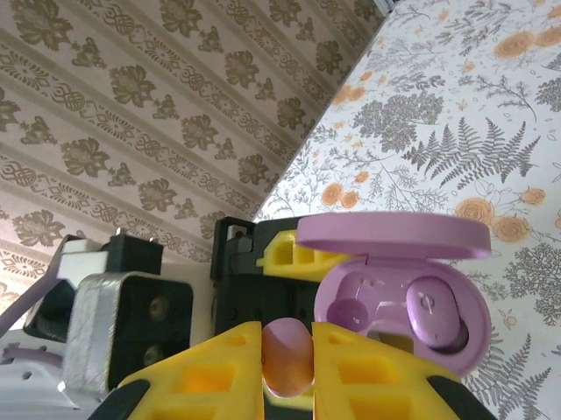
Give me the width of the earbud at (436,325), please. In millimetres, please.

15 mm

